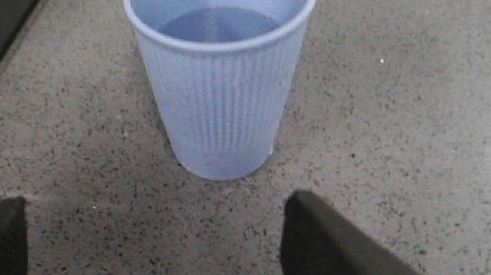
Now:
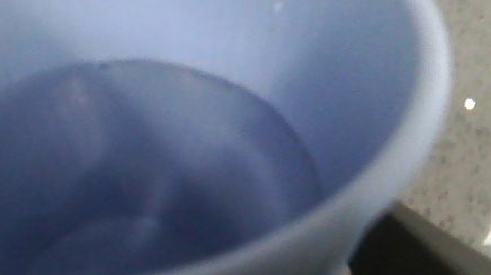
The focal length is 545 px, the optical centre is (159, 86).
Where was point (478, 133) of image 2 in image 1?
[433, 44]
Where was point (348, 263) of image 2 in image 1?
on the gripper
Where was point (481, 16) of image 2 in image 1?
out of view
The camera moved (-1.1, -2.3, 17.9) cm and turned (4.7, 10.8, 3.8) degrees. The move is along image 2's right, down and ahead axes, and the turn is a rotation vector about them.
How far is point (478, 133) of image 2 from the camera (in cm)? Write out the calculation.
In image 1: (433, 44)
Lens distortion: small
With the camera's turn undone = (433, 44) rotated by (-4.7, -10.8, -3.8) degrees = (312, 77)
Parallax in x = 312 - 478 = -166 px
Pixels from centre = 312 - 159 = 153 px
Depth = (focal length * move right - pixels from centre * move ahead) / parallax = (545 * (-1.1) - 153 * 17.9) / (-166) = (-599.5 - 2738.7) / (-166) = -3338.2 / (-166) = 20.1 cm
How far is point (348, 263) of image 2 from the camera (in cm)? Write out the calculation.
In image 1: it moves with the camera, so can't triangulate
Estimated depth ~ 11.0 cm
